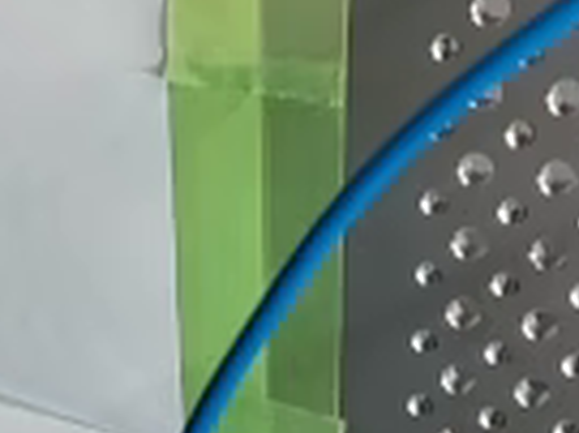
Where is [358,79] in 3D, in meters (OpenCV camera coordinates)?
(0.017, -0.035, 0.337)

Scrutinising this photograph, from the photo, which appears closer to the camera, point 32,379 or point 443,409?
point 443,409

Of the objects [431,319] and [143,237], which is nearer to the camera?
[431,319]

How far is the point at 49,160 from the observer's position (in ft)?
1.245

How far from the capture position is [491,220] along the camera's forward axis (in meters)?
0.337

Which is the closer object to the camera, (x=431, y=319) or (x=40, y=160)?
(x=431, y=319)

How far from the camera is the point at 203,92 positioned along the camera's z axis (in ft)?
1.161

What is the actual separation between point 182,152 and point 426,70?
0.240ft

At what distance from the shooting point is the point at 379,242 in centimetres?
35.0

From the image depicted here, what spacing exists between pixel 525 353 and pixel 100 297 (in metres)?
0.128

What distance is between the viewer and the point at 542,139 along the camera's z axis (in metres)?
0.326

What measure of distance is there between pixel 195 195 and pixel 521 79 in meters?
0.096

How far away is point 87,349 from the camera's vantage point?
397mm

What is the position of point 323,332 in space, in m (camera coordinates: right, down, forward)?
(0.010, 0.033, 0.365)

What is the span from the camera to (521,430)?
1.159 ft

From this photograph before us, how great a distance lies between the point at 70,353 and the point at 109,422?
0.084 feet

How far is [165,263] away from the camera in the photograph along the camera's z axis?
377 millimetres
